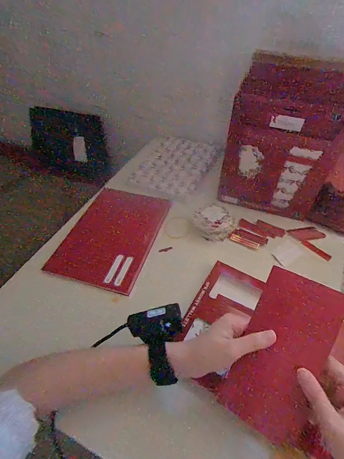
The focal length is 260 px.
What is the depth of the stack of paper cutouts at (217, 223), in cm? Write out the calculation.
Endpoints: (200, 208), (227, 237)
Physical size ≈ 8.3 cm
Apparent size = sqrt((227 - 200)^2 + (237 - 208)^2) = 40 px
Depth = focal length * physical size / apparent size = 260 * 8.3 / 40 = 54.0 cm
